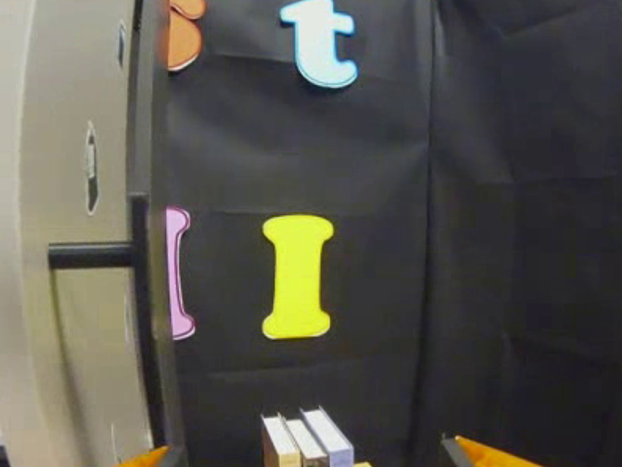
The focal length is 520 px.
<question>Does the spot at pixel <16, 458> or the spot at pixel <289, 77> sit farther from the camera?</question>
<answer>spot at pixel <289, 77></answer>
<question>Is the spot at pixel <241, 176> nearer to the camera than the spot at pixel <415, 44>, or the other way round?</question>
<answer>spot at pixel <241, 176></answer>
<question>What's the spatial distance between the spot at pixel <321, 71> and the spot at pixel <289, 77>? Use cm. Digits only.</question>
<answer>8.1</answer>
